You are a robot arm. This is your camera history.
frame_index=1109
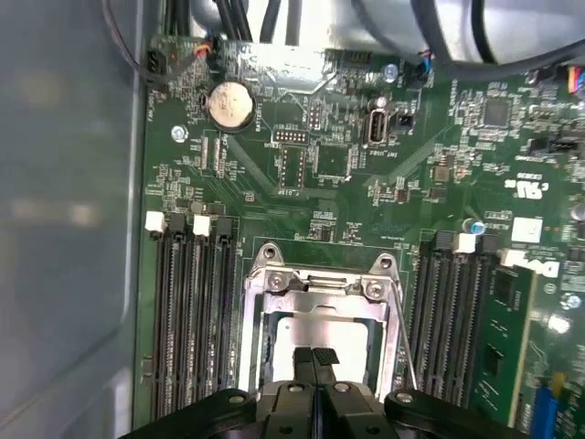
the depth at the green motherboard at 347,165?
17.1 cm

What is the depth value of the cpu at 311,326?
17.1 cm

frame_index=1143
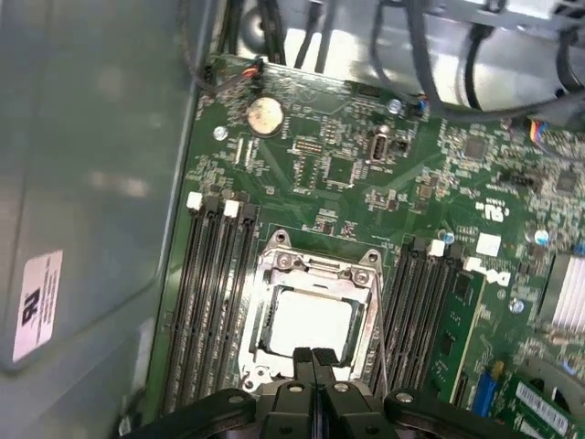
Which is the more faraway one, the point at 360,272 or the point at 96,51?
the point at 360,272

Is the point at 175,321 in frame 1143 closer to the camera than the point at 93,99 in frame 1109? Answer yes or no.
no

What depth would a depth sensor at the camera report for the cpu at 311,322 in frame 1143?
21.3 cm

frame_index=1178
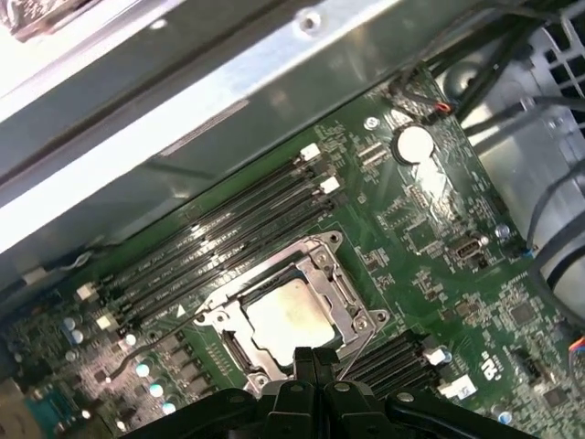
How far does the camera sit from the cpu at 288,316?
21.3 cm

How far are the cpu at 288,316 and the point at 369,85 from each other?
14.0 cm

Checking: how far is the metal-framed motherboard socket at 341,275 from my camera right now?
21.3 cm

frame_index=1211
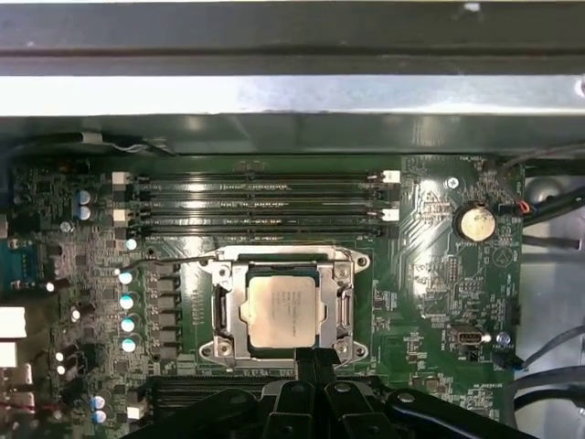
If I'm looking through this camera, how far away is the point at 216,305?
21.4 cm

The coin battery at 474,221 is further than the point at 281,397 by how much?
10.4 cm

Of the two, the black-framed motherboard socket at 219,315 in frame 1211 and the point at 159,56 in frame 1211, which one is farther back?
the black-framed motherboard socket at 219,315 in frame 1211

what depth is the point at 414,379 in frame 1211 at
22.4 cm

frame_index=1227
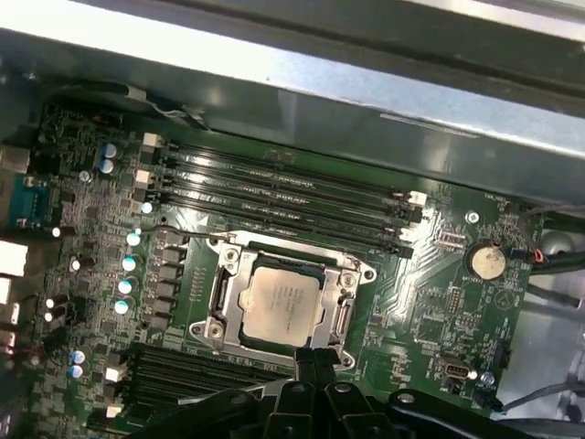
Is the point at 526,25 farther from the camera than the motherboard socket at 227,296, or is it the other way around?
the motherboard socket at 227,296

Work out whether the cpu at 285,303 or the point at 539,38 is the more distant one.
the cpu at 285,303

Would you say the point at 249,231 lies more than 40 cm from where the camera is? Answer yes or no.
no

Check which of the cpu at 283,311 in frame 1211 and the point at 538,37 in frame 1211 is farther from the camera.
the cpu at 283,311 in frame 1211

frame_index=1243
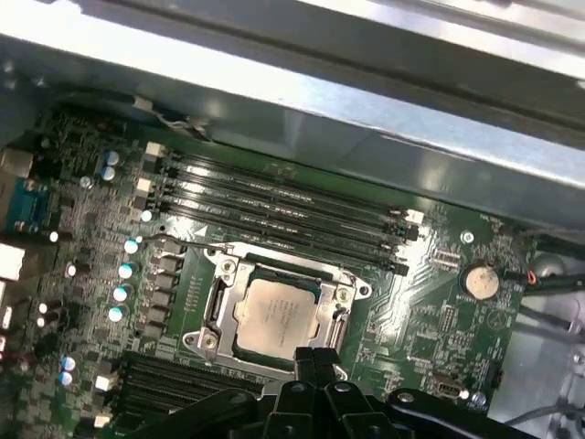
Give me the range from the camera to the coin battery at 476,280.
21.5 cm

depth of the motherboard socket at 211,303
21.5 cm

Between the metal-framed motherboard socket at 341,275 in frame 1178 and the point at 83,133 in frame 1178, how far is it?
17.0 cm

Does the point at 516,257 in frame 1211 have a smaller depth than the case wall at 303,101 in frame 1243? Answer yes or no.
no

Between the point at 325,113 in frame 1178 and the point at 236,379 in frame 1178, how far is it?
16.9 cm

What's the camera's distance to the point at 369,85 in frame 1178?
20.3 cm

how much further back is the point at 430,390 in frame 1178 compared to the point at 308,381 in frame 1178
9.7 cm

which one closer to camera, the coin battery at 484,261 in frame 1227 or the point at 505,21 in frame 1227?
the point at 505,21 in frame 1227

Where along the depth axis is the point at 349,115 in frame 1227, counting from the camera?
11.8 cm

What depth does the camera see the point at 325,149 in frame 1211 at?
20.0 cm

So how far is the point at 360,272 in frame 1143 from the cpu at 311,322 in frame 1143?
4.1 cm

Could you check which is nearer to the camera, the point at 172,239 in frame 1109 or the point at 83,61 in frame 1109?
the point at 83,61 in frame 1109

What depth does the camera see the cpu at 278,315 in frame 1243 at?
21.2 cm

